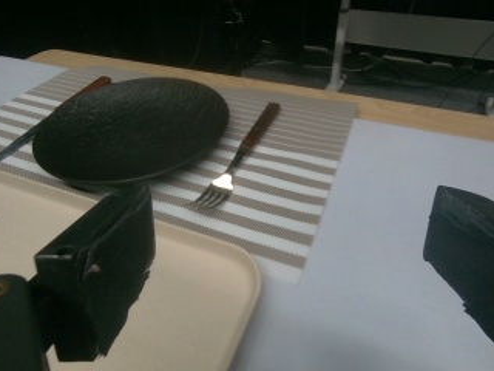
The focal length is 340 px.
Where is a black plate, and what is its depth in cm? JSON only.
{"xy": [135, 129], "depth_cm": 38.5}
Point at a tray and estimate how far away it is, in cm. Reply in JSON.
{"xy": [193, 308], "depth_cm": 22.9}
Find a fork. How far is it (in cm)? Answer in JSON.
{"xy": [218, 190], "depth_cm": 31.5}
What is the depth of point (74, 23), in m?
1.283
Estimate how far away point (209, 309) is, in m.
0.228
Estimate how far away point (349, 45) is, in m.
2.004
